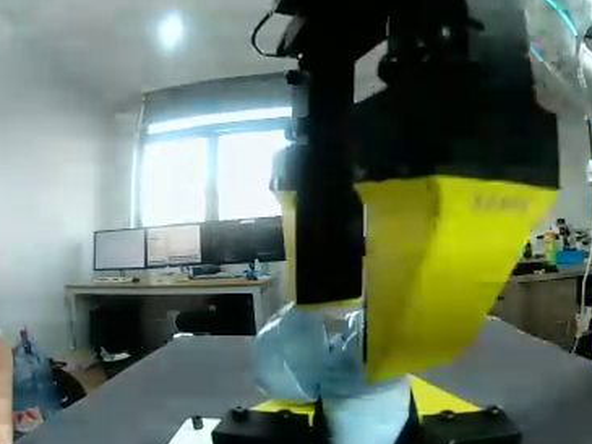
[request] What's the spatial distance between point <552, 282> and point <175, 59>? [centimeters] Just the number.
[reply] 315
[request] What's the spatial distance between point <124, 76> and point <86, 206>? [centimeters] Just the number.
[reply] 121
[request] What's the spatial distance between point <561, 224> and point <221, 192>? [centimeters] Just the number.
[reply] 287
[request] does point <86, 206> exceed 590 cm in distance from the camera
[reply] no
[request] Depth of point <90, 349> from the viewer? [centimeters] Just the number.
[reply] 243
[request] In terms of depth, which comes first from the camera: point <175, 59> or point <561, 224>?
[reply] point <561, 224>
